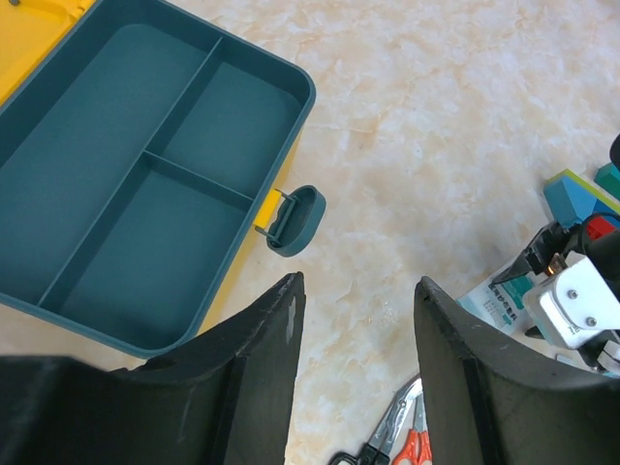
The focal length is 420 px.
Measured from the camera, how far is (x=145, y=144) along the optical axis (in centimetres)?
26.8

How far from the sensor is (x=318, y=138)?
0.436m

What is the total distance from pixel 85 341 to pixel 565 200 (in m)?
0.483

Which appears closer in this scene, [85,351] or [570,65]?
[85,351]

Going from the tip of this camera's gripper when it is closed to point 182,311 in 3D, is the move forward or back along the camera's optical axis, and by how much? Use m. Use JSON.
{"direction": "forward", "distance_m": 0.114}

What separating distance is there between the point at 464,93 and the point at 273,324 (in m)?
0.478

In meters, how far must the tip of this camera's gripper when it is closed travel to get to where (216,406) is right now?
0.093

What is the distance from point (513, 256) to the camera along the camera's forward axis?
17.02 inches

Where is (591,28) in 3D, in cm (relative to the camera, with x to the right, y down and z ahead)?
(41.9, -30.5, 57.7)

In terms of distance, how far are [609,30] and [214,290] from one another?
69.8 centimetres

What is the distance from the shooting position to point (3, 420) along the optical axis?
0.108ft

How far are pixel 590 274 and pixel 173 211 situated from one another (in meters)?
0.268

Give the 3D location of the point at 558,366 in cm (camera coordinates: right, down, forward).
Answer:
(4.3, 2.3, 6.8)

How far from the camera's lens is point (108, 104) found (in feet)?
0.978

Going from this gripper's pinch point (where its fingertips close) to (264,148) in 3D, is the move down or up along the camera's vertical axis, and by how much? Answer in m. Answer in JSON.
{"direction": "up", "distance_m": 0.079}

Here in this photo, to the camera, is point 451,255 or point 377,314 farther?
point 451,255

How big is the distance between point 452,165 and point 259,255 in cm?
23.7

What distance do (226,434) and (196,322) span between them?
0.180 meters

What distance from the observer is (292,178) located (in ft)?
1.366

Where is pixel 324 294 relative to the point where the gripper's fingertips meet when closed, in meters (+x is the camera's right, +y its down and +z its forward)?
(-0.003, 0.038, 0.237)

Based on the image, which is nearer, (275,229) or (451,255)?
(275,229)

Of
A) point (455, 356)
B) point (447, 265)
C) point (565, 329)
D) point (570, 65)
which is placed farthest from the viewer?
point (570, 65)

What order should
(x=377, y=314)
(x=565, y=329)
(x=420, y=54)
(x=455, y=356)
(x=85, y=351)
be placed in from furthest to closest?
(x=420, y=54)
(x=377, y=314)
(x=85, y=351)
(x=565, y=329)
(x=455, y=356)

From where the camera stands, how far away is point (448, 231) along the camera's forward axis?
0.428m

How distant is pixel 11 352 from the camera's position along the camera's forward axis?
13.15 inches

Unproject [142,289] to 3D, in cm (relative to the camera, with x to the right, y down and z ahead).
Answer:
(-10.0, 3.4, 26.3)

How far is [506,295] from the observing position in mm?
413
